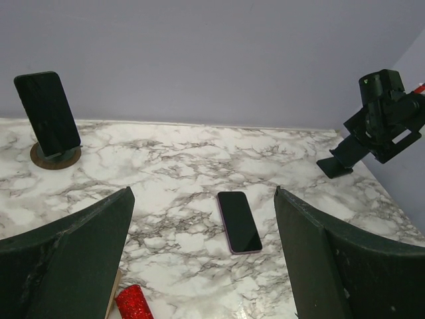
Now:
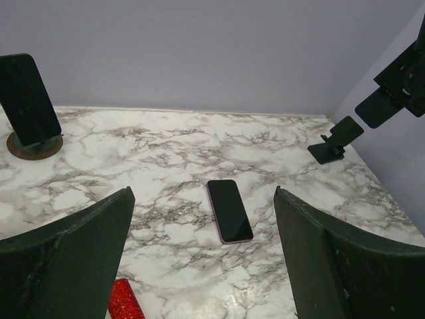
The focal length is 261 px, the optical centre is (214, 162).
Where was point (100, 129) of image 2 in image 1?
[116, 141]
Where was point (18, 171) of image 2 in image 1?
[39, 180]
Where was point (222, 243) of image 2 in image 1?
[232, 253]
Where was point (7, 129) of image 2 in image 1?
[31, 140]
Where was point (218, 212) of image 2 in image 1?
[228, 223]
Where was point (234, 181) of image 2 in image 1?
[243, 193]
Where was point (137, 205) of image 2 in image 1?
[149, 213]
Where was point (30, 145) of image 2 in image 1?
[51, 155]
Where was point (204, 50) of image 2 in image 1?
[215, 67]
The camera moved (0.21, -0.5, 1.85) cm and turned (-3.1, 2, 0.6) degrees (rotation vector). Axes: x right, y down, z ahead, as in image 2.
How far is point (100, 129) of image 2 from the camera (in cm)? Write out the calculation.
Match in image 1: (116, 141)
Lens distortion: small
With the camera's turn undone = (116, 141) rotated by (3.1, -2, -0.6) degrees = (105, 127)
Disparity in x = 105 − 100 = 5 px, too small to triangulate
Depth by eye ≈ 59.3 cm
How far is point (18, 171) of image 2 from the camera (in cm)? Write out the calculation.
Match in image 1: (39, 180)
Lens distortion: small
With the camera's turn undone = (39, 180) rotated by (3.1, -2, -0.6) degrees = (26, 168)
Disparity in x = 26 − 18 = 8 px, too small to triangulate
Depth by eye ≈ 47.0 cm
